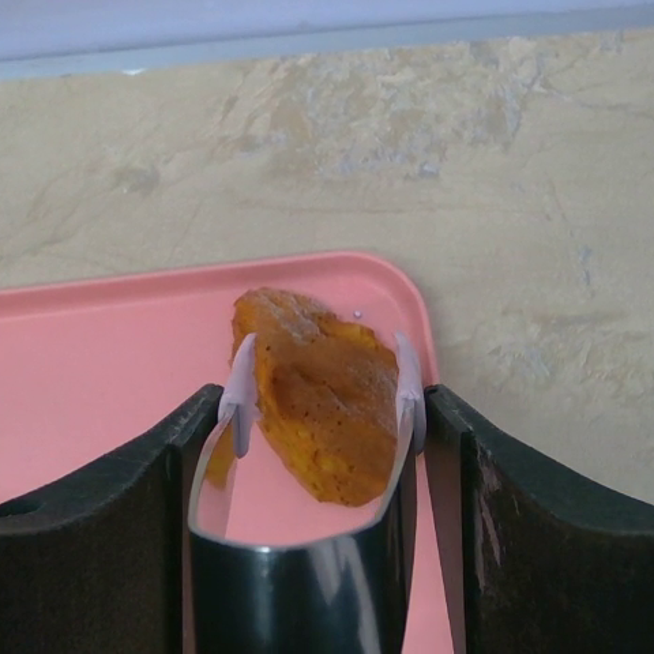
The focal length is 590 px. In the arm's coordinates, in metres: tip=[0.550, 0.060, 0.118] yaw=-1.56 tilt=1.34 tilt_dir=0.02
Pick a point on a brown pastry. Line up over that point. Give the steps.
Brown pastry: at (326, 367)
Spot straight below the gripper: (338, 460)
Offset right in the image ≈ -0.005 m
Offset up in the image ≈ 0.036 m
Image right, in the arm's axes = (cos(yaw), sin(yaw)) = (cos(-1.56), sin(-1.56)) = (0.011, -1.000)
Image up, in the arm's axes = (-sin(yaw), cos(yaw)) = (1.000, 0.011)
Move = offset right · image right + offset up · image up = -0.005 · (0.011, -1.000) + 0.036 · (1.000, 0.011) = (0.036, 0.005) m
New position = tip + move = (0.550, 0.060) + (0.036, 0.005) = (0.586, 0.065) m
Length of the move = √(0.036² + 0.005²) = 0.036 m
Lined up before moving (within 0.02 m)? 0.036 ≥ 0.02, so no
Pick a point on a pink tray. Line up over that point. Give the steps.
Pink tray: at (49, 368)
Spot straight below the gripper: (338, 460)
Offset right in the image ≈ -0.124 m
Offset up in the image ≈ 0.045 m
Image right, in the arm's axes = (cos(yaw), sin(yaw)) = (cos(-1.56), sin(-1.56)) = (0.011, -1.000)
Image up, in the arm's axes = (-sin(yaw), cos(yaw)) = (1.000, 0.011)
Move = offset right · image right + offset up · image up = -0.124 · (0.011, -1.000) + 0.045 · (1.000, 0.011) = (0.044, 0.124) m
New position = tip + move = (0.550, 0.060) + (0.044, 0.124) = (0.594, 0.184) m
Length of the move = √(0.044² + 0.124²) = 0.132 m
Lined up before moving (within 0.02 m)? 0.132 ≥ 0.02, so no
